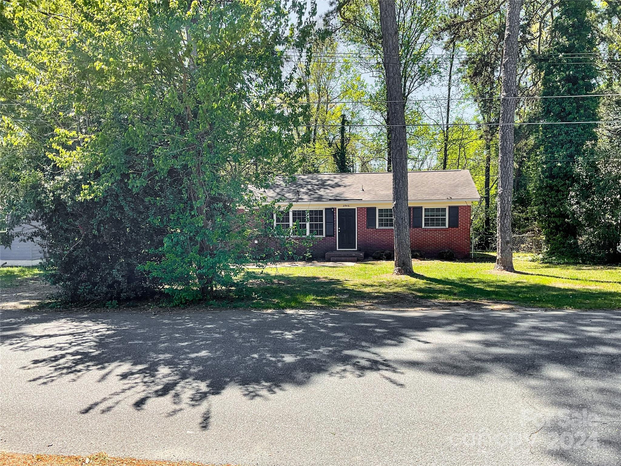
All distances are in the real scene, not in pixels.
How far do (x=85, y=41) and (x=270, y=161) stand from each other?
14.1ft

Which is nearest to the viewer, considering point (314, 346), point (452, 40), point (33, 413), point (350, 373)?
point (33, 413)

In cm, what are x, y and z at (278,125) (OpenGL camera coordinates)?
(-68, 227, -962)

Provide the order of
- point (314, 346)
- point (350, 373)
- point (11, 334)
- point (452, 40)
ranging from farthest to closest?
1. point (452, 40)
2. point (11, 334)
3. point (314, 346)
4. point (350, 373)

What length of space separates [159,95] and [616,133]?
17800mm

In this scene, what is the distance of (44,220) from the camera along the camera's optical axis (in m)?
10.5

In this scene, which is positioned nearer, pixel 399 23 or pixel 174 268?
pixel 174 268

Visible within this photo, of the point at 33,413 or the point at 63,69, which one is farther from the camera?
the point at 63,69

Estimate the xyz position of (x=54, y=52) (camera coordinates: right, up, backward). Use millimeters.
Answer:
(-5135, 3609, -9148)

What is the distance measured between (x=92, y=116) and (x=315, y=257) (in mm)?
12934

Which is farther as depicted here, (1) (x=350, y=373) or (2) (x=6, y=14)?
(2) (x=6, y=14)

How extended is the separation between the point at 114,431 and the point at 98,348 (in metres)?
3.08

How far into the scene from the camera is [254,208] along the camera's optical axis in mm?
10594

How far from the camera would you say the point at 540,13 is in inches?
995

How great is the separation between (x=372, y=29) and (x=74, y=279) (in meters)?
24.7

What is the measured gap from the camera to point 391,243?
21219 mm

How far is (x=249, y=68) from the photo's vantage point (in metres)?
9.24

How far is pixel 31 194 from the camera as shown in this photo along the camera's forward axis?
10195mm

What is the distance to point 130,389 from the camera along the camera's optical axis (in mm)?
5168

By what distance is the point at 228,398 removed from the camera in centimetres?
485

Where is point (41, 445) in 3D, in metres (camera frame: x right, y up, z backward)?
(-2.30, -1.82, -3.92)

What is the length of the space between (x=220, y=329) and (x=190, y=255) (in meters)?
2.18

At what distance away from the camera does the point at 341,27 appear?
632 inches
